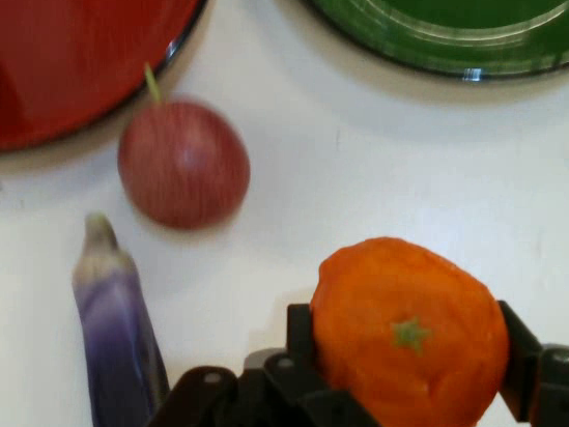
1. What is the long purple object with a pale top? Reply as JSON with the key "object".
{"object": "eggplant"}
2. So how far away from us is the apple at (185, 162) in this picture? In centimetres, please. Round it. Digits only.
28
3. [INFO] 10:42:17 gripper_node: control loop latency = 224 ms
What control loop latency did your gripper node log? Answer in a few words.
224 ms
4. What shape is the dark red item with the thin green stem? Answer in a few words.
Round, like a ball
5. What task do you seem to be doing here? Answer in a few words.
Picking up an orange fruit
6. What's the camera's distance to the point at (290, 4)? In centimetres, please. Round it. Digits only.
35
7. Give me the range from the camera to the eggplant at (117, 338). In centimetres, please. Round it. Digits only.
28
